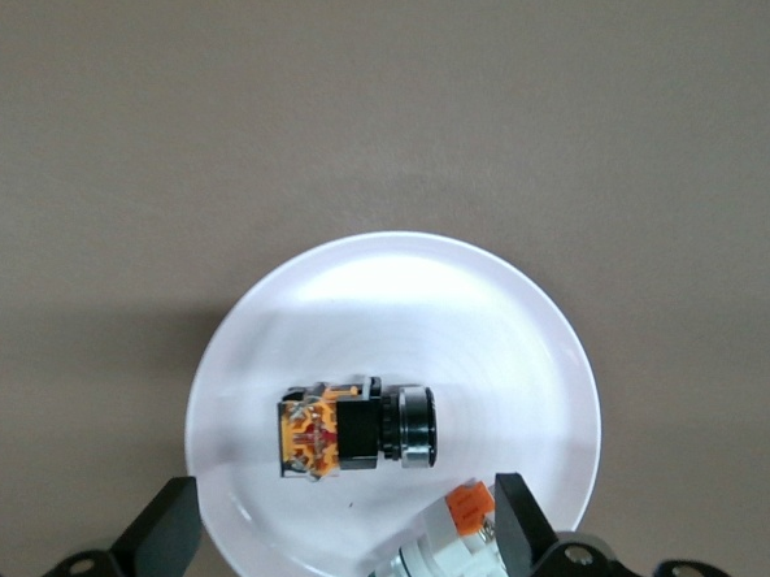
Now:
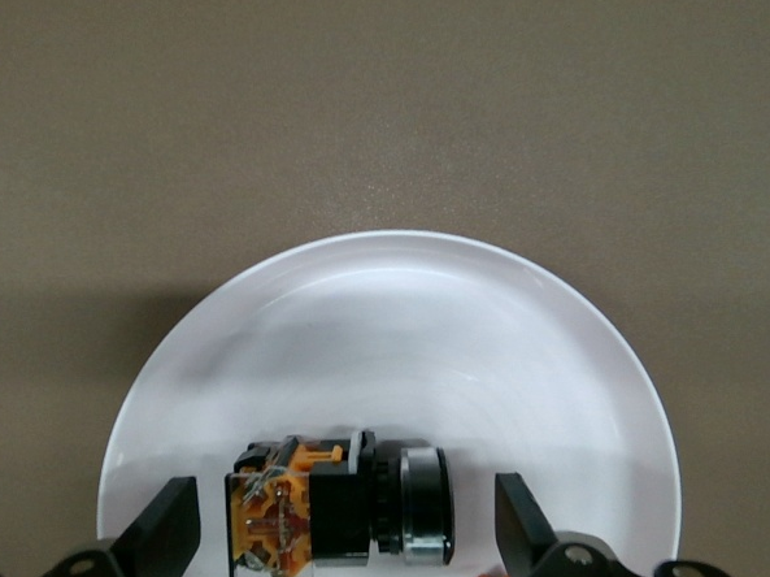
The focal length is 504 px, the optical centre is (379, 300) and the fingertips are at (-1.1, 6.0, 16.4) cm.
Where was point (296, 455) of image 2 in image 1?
[325, 393]
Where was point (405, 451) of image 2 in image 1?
[403, 389]
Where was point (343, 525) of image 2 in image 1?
[359, 438]
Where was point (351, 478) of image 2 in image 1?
[365, 404]
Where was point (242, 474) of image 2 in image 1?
[288, 402]
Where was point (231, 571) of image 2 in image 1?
[282, 469]
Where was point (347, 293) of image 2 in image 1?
[357, 278]
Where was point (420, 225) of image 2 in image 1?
[412, 227]
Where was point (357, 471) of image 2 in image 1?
[369, 399]
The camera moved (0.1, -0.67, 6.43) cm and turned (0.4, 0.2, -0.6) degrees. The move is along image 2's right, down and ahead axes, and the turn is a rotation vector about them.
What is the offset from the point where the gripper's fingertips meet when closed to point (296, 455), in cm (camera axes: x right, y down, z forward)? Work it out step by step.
Match in image 1: (325, 393)
Lens distortion: small
Corrected for the turn = (325, 393) rotated by (-0.4, -0.2, 0.6) degrees = (322, 396)
Disparity in y = 396 − 455 = -59 px
Pixels from centre = 396 − 300 = 96 px
Depth = (focal length × move down − pixels from centre × move ahead) / disparity = (504 × (-0.67) − 96 × 6.43) / (-59) = (-337.68 − 617.28) / (-59) = -954.96 / (-59) = 16.2 cm
Right of the camera = (x − centre x) × depth / focal length = (296 − 379) × 16.2 / 504 = -2.7 cm
Down from the camera = (y − centre y) × depth / focal length = (455 − 300) × 16.2 / 504 = 5.0 cm
Offset = (right, down, depth) − fingertips = (-2.7, 5.0, 16.2) − (-1.1, 6.0, 16.4) = (-1.6, -1.0, -0.2) cm
Between the fingers? maybe
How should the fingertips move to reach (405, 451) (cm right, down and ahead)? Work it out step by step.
Match in image 1: (403, 389)
Lens distortion: small
Corrected for the turn = (403, 389) rotated by (-0.4, -0.2, 0.6) degrees = (400, 393)
Disparity in y = 393 − 451 = -58 px
Pixels from centre = 393 − 300 = 93 px
Depth = (focal length × move down − pixels from centre × move ahead) / disparity = (504 × (-0.67) − 93 × 6.43) / (-58) = (-337.68 − 597.99) / (-58) = -935.67 / (-58) = 16.1 cm
Right of the camera = (x − centre x) × depth / focal length = (405 − 379) × 16.1 / 504 = 0.8 cm
Down from the camera = (y − centre y) × depth / focal length = (451 − 300) × 16.1 / 504 = 4.8 cm
Offset = (right, down, depth) − fingertips = (0.8, 4.8, 16.1) − (-1.1, 6.0, 16.4) = (1.9, -1.2, -0.3) cm
Between the fingers? maybe
